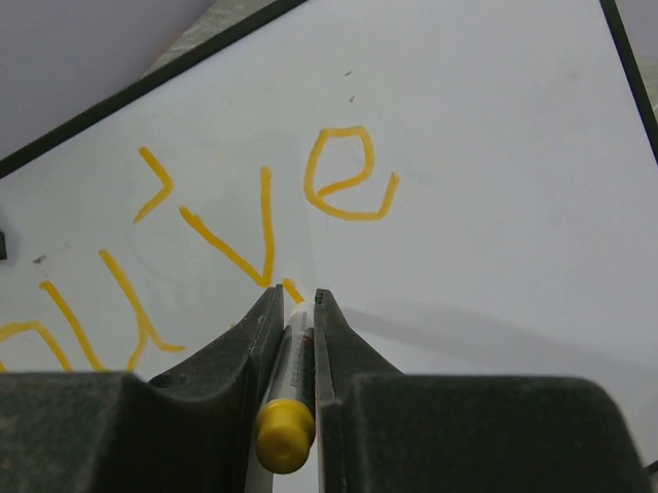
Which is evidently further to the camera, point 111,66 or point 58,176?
point 111,66

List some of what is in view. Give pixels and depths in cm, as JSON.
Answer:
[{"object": "board", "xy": [511, 205], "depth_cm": 19.7}, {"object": "marker", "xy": [289, 395], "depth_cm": 8.2}]

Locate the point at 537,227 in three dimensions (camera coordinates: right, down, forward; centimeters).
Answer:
(9.3, -0.9, 20.1)

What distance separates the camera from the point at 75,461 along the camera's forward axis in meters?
0.03

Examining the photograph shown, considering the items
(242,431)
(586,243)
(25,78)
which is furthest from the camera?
(25,78)

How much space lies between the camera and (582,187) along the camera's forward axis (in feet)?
0.65

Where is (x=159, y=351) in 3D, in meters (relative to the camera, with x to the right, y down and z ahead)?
(-0.075, 0.046, 0.194)

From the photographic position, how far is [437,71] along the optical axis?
18.2 centimetres

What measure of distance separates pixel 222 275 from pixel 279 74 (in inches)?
3.38

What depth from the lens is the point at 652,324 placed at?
0.720 ft

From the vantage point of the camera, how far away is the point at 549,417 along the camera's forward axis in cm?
3.3

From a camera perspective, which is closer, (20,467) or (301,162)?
(20,467)

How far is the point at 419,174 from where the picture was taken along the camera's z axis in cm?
19.0

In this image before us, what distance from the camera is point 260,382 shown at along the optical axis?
8.8 cm

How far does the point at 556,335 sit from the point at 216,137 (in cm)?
18.0

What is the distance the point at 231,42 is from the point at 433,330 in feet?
0.49

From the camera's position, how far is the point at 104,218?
0.587 feet

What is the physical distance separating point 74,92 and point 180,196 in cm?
56.6
